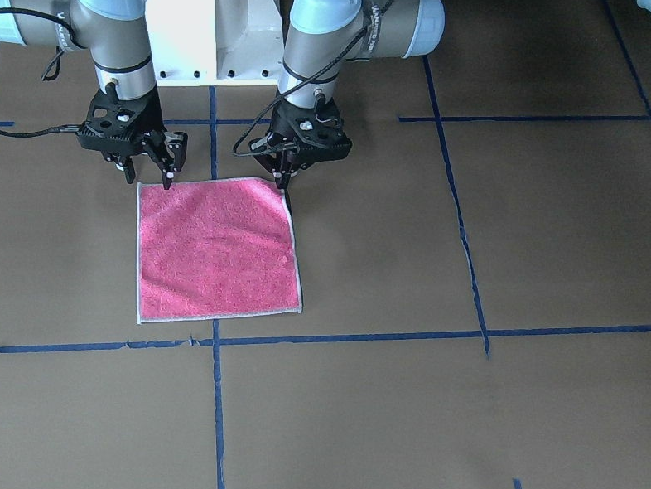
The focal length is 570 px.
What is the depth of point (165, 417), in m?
0.786
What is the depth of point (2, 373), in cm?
80.7
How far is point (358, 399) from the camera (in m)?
0.809
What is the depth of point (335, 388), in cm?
81.5
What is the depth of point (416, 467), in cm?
77.6
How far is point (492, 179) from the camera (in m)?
0.972
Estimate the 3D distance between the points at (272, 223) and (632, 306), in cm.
57.1
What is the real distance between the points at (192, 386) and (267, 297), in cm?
17.2
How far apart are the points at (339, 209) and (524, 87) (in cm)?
45.5
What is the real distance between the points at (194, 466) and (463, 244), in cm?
54.0
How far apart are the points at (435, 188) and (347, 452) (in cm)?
46.3
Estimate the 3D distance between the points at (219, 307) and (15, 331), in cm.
29.8
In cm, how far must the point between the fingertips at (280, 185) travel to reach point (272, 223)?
6.5
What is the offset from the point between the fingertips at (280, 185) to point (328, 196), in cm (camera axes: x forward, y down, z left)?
1.9, 1.6, -8.0
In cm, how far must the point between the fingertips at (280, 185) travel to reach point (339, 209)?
10.4
